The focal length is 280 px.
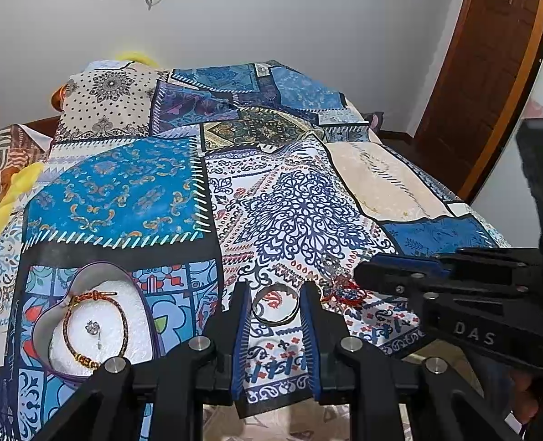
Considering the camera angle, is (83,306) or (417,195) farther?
(417,195)

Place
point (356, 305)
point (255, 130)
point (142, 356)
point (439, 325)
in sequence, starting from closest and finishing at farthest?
point (439, 325), point (142, 356), point (356, 305), point (255, 130)

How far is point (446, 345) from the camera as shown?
0.148 meters

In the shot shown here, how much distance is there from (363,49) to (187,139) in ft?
5.243

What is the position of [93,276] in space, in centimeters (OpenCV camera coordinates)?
(-14.1, 4.4, 18.6)

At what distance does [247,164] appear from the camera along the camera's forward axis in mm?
357

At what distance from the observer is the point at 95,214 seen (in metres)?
0.261

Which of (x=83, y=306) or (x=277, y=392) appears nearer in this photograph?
(x=277, y=392)

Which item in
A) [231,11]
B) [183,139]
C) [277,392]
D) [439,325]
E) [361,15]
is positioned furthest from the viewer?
[361,15]

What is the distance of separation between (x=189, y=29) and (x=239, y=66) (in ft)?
2.130

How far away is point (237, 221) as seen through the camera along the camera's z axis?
28.5 cm

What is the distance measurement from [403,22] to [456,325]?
2071 millimetres

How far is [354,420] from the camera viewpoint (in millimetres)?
54

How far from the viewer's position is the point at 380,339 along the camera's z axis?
0.164 meters

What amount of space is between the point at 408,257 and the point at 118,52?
151.6 centimetres

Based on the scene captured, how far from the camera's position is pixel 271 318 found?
181 millimetres

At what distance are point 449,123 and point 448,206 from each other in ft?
5.979

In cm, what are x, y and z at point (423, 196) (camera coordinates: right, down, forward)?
(21.8, -3.5, 36.1)

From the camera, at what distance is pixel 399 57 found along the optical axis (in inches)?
62.71

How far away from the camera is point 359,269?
0.580ft

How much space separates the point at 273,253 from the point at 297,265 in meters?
0.021

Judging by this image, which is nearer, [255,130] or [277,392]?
[277,392]

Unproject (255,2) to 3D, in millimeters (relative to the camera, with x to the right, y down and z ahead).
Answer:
(-88, -1125, 1120)
